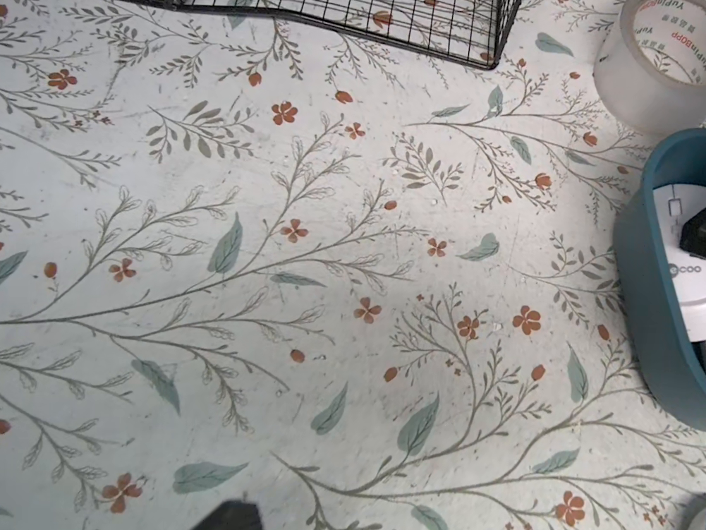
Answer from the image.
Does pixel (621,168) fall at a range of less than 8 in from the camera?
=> No
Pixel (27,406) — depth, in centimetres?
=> 26.9 cm
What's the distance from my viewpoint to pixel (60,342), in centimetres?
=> 27.9 cm
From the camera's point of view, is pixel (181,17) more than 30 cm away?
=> Yes
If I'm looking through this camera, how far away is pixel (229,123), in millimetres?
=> 322 mm
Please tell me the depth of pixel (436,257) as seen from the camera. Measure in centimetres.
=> 28.2 cm
